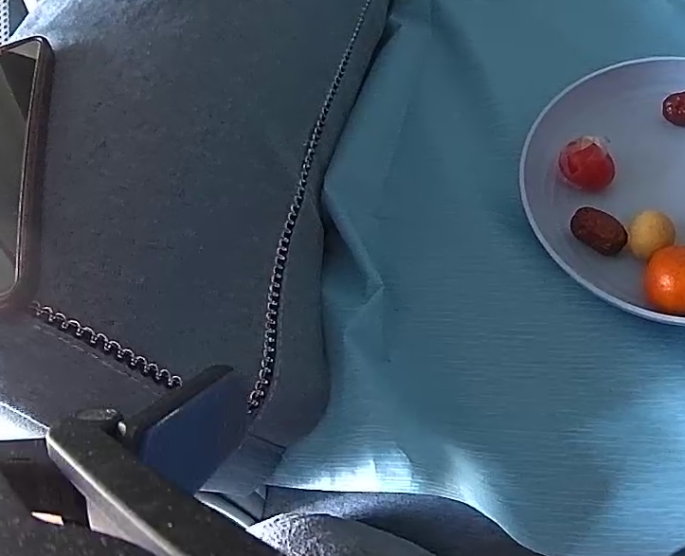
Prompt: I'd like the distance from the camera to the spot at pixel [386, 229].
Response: ~41.2 cm

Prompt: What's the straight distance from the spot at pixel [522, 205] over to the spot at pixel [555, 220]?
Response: ~3.1 cm

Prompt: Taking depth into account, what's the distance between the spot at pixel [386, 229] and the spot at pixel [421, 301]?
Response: ~5.5 cm

